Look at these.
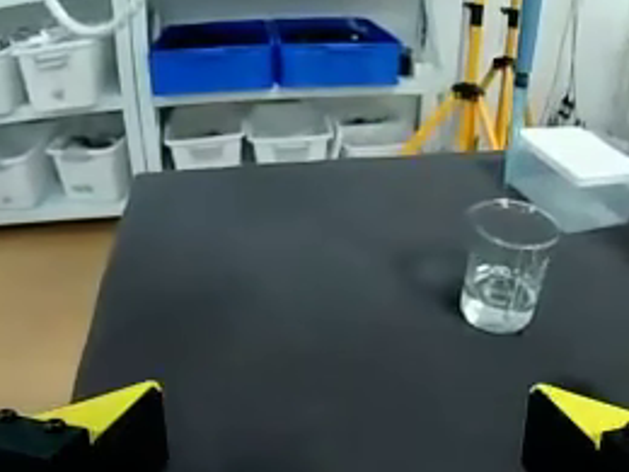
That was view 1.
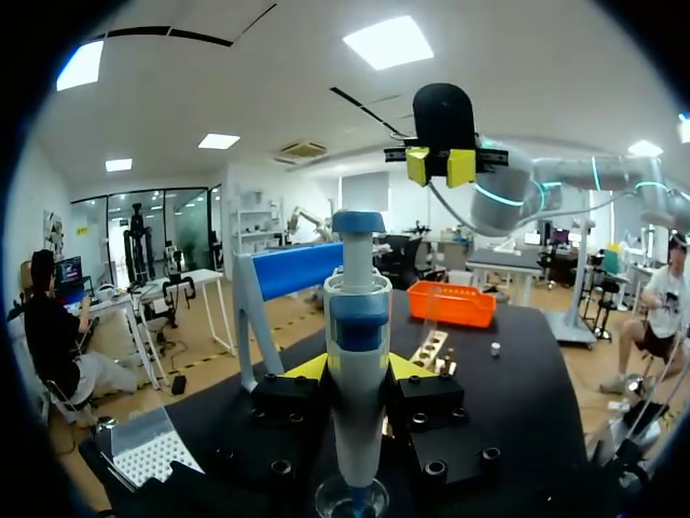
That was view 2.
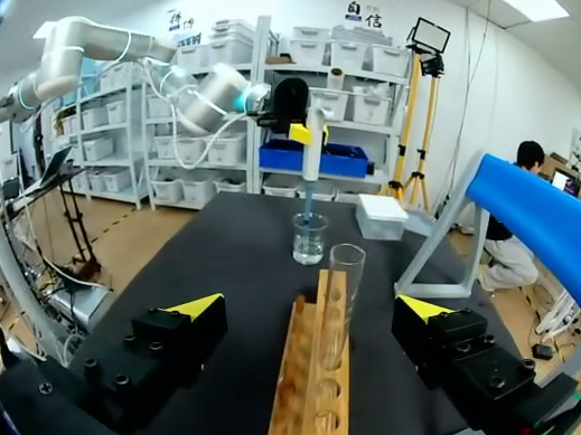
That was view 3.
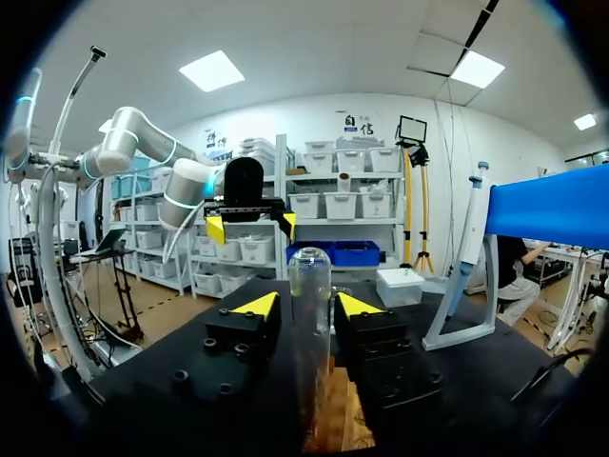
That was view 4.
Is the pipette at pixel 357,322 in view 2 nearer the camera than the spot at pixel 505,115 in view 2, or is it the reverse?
the pipette at pixel 357,322 in view 2
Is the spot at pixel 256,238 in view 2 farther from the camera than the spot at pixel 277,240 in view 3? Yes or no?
yes
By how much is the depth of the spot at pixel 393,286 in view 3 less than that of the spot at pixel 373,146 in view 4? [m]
1.83 m
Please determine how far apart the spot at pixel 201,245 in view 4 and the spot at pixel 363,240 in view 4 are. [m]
1.91 m
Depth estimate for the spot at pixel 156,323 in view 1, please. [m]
0.37 m
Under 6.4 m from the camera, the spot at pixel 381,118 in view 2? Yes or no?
yes
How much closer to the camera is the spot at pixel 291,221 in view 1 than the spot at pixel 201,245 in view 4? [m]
1.62 m
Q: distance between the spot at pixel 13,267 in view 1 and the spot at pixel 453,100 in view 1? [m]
1.75 m
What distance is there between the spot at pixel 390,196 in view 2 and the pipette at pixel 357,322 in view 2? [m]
6.09 m
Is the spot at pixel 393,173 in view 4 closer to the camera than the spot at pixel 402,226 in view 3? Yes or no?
no
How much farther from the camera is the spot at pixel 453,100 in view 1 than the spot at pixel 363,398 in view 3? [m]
1.50 m
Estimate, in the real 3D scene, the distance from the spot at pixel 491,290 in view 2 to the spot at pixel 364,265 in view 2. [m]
2.88 m
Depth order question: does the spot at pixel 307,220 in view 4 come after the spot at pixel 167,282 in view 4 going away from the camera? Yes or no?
no
